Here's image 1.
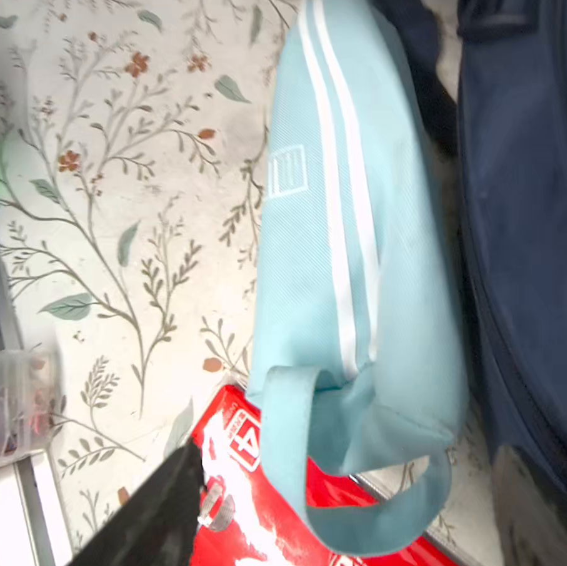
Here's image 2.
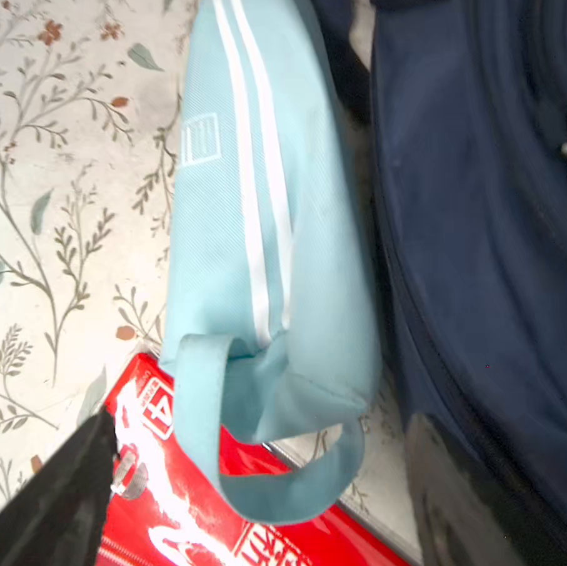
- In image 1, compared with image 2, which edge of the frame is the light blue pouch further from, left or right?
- Left.
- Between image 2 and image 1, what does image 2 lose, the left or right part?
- Left.
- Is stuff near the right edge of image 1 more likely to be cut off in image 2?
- No.
